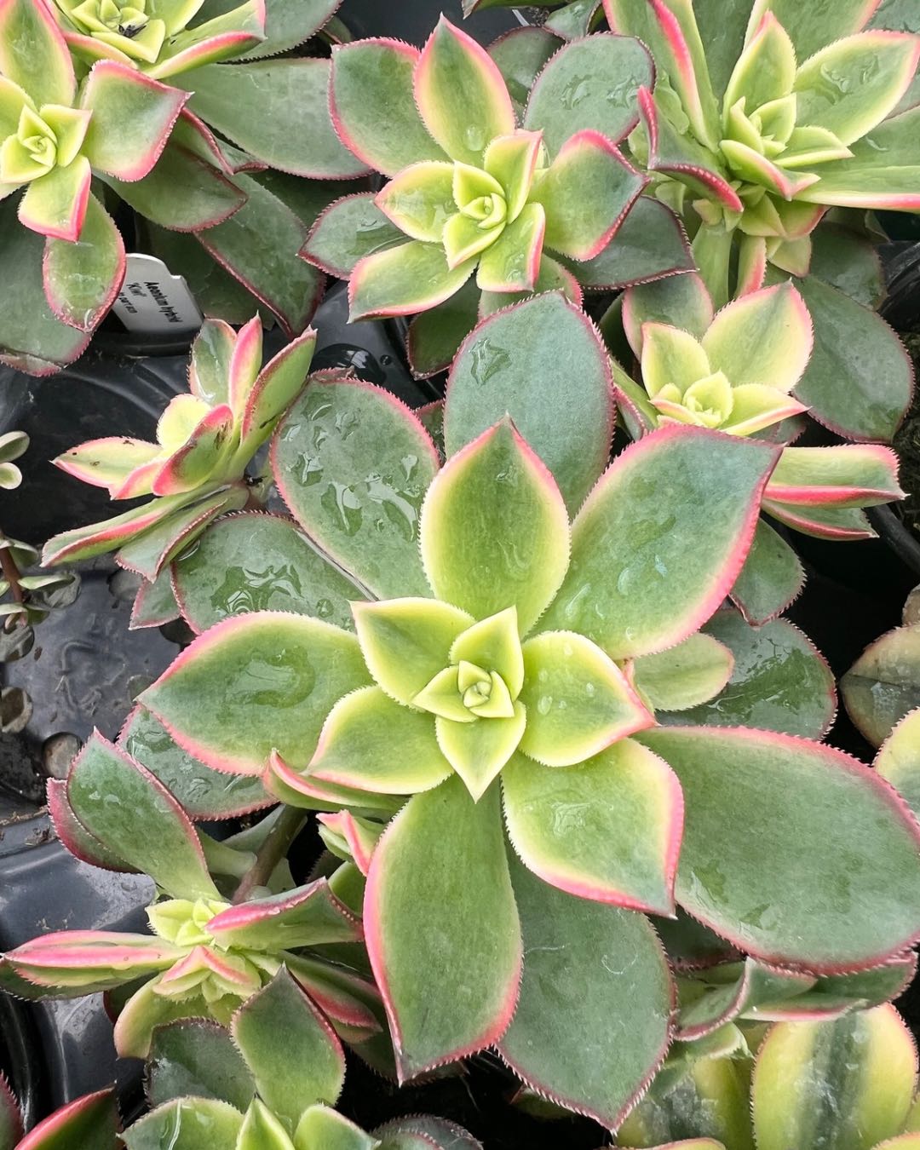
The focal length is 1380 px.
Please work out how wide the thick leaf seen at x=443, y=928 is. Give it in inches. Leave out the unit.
1.2
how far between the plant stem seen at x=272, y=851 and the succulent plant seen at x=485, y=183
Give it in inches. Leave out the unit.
6.9
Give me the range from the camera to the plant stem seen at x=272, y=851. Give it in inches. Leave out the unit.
13.4
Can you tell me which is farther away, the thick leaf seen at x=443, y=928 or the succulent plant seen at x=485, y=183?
succulent plant
